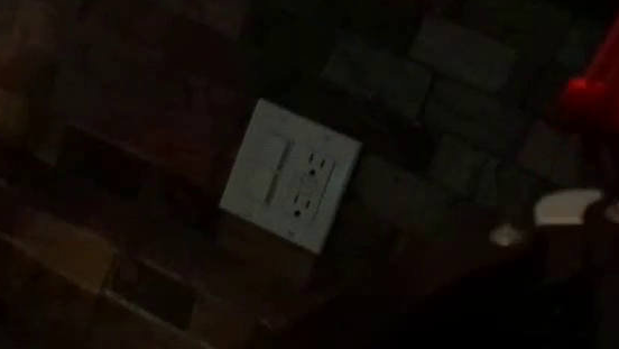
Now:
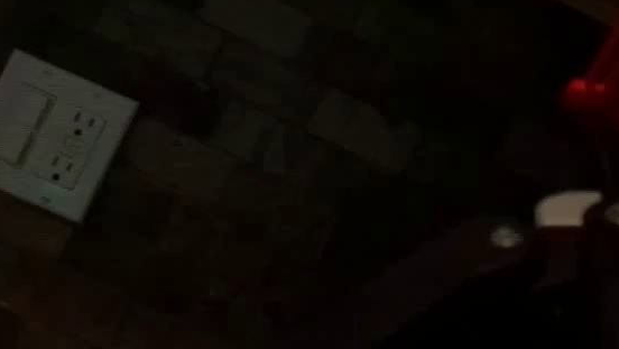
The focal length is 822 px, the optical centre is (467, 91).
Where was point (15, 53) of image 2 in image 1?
[259, 102]
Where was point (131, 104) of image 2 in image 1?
[356, 145]
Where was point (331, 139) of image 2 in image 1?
[541, 173]
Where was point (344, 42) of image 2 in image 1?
[550, 73]
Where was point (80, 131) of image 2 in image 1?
[314, 171]
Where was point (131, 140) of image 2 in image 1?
[359, 178]
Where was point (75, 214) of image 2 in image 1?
[315, 246]
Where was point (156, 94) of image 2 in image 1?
[377, 134]
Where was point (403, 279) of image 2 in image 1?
on the gripper
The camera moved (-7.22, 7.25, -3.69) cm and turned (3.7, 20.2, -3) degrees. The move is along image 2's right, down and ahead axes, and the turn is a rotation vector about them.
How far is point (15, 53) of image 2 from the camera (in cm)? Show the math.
Match in image 1: (259, 102)
Lens distortion: small
Without the rotation = (259, 102) rotated by (-3.7, -20.2, 3) degrees = (-99, 141)
Shift in x = -99 - 15 = -114 px
Pixels from centre = -99 - 467 = -566 px
Depth = (focal length * move right - pixels from centre * move ahead) / shift = (822 * (-7.22) - (-566) * (-3.69)) / (-114) = (-5934.84 - 2088.54) / (-114) = -8023.38 / (-114) = 70.4 cm
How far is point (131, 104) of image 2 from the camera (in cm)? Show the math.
Match in image 1: (356, 145)
Lens distortion: small
Without the rotation = (356, 145) rotated by (-3.7, -20.2, 3) degrees = (25, 194)
Shift in x = 25 - 131 = -106 px
Pixels from centre = 25 - 467 = -442 px
Depth = (focal length * move right - pixels from centre * move ahead) / shift = (822 * (-7.22) - (-442) * (-3.69)) / (-106) = (-5934.84 - 1630.98) / (-106) = -7565.82 / (-106) = 71.4 cm
